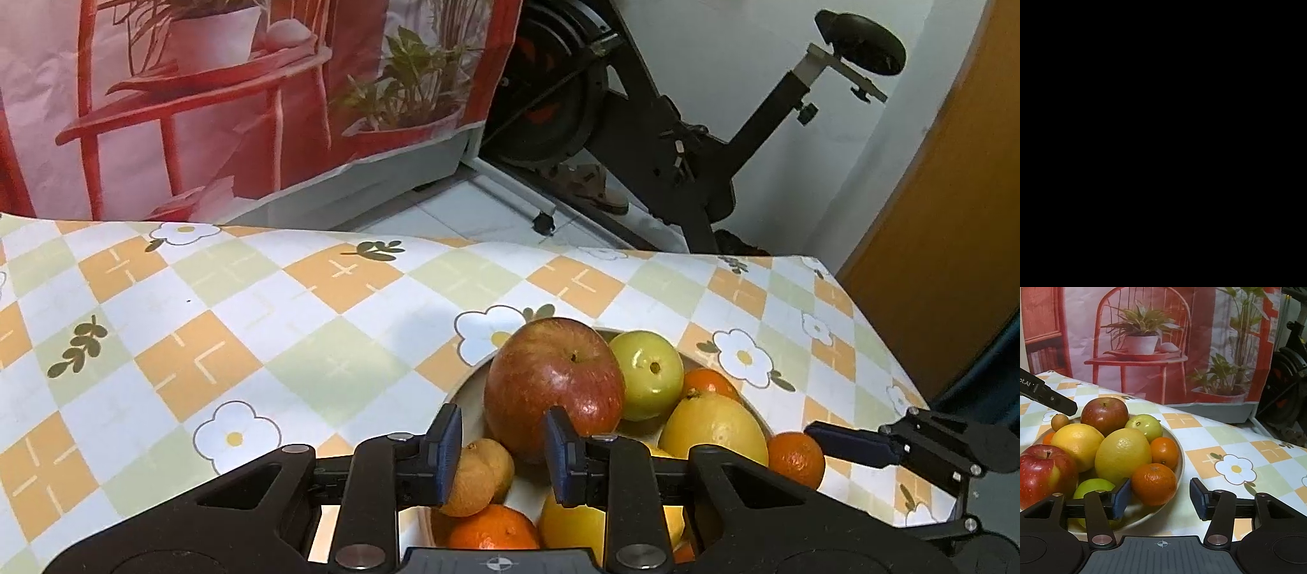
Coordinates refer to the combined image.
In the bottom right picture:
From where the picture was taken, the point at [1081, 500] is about nine centimetres away.
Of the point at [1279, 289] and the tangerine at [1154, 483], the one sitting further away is the point at [1279, 289].
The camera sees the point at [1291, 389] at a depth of ninety-two centimetres.
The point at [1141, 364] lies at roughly eighty-five centimetres from the camera.
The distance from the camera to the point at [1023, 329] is sixty centimetres.
